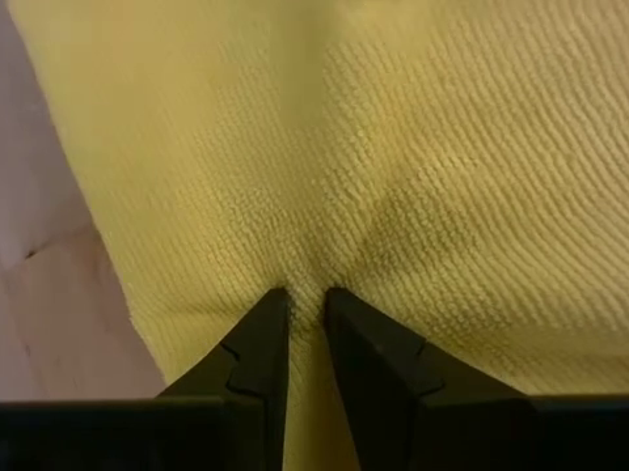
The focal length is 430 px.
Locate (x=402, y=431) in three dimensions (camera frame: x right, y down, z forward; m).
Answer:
(0.013, 0.030, 0.067)

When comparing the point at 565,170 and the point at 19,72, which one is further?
the point at 19,72

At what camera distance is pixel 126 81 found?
10.7 cm

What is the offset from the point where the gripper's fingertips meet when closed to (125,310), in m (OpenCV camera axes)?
(-0.054, 0.002, 0.005)

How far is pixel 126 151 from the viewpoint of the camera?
10.6 cm

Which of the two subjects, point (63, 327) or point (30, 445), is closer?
point (30, 445)

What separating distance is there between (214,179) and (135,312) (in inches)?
1.54

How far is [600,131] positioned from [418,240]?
0.040 metres

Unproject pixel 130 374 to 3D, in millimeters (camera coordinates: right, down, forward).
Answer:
(-51, 39, 115)

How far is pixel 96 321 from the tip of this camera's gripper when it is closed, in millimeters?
63

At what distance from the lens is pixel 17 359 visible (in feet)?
0.399

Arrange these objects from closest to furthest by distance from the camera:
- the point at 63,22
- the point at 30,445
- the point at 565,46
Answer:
the point at 30,445
the point at 565,46
the point at 63,22

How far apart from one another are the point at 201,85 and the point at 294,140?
1.12 inches

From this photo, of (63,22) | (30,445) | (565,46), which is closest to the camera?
(30,445)

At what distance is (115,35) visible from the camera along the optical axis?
0.352ft

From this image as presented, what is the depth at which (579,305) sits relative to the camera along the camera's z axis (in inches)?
3.39

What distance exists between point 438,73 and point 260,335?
0.213 ft

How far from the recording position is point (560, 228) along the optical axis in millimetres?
88

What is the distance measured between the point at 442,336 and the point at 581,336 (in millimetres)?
26

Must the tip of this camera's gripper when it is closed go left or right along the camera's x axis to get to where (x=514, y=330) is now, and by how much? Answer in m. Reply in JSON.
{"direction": "right", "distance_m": 0.039}

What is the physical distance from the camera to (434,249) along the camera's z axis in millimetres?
92

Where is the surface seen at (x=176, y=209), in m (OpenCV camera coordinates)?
(-0.034, -0.006, 0.103)

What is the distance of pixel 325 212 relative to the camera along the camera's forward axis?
0.313 feet

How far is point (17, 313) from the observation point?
12.1 centimetres

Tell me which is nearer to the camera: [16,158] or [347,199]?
[347,199]

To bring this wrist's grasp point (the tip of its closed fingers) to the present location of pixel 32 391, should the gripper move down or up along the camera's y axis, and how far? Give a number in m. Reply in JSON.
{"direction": "down", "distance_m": 0.029}

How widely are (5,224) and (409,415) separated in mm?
125
